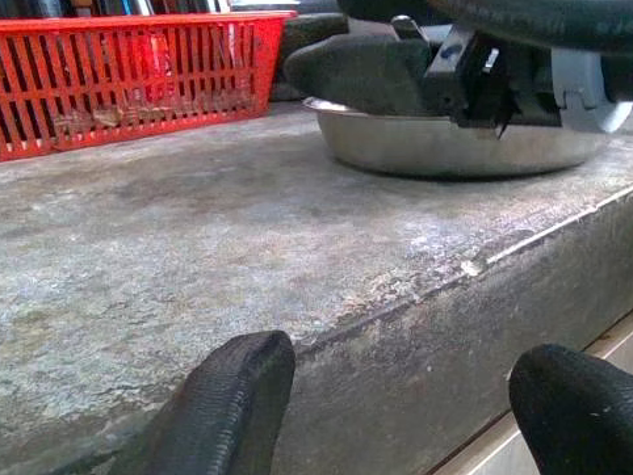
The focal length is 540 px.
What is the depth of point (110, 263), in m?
0.188
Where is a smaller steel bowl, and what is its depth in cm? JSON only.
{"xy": [420, 147], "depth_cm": 24.6}
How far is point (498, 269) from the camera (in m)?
0.182
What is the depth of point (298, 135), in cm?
39.4
